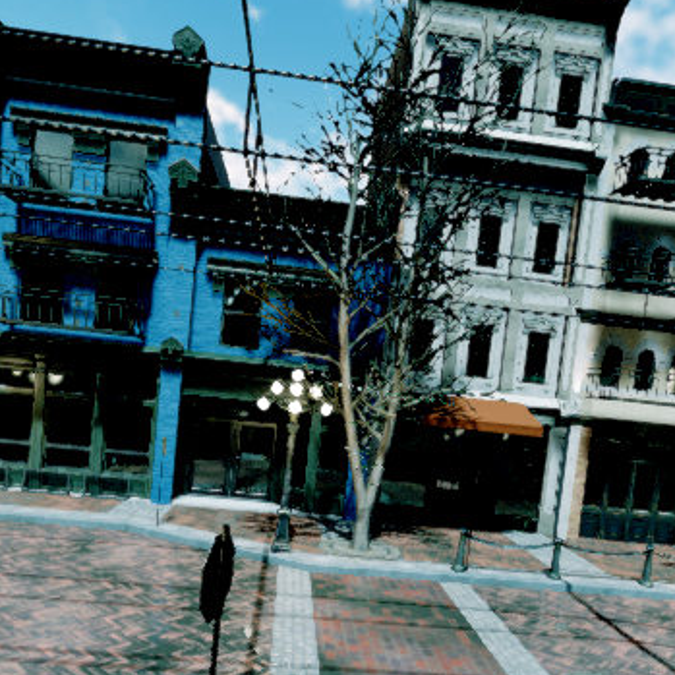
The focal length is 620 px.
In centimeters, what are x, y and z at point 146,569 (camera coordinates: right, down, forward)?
(-341, 416, 1049)

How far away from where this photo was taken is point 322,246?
649 inches

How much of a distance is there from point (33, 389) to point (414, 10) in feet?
45.2

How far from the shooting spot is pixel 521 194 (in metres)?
17.5

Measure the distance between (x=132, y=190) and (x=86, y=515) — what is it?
8225 millimetres

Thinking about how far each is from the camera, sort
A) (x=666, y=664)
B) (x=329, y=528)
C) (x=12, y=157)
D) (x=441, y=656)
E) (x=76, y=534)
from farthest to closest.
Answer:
(x=12, y=157)
(x=329, y=528)
(x=76, y=534)
(x=666, y=664)
(x=441, y=656)

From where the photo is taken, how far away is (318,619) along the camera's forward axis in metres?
8.86

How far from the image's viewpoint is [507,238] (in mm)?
17562

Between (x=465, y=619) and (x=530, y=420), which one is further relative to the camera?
(x=530, y=420)

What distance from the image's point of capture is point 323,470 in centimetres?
1609

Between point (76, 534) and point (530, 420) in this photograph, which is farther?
point (530, 420)

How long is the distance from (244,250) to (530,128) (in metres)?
8.19

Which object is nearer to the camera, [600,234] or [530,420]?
[530,420]

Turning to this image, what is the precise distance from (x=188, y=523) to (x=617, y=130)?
1517 cm

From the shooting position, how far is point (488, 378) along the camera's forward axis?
55.3ft

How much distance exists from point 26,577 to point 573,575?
10.5m

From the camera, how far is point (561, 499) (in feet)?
53.5

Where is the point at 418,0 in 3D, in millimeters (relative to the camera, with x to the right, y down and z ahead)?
(2073, -8322, 17353)

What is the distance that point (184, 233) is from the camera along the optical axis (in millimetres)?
16173

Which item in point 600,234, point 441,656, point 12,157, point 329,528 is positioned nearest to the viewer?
point 441,656

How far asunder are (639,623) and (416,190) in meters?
11.9

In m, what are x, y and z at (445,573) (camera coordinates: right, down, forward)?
(2.14, 4.68, 11.60)

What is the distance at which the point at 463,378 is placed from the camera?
16745mm
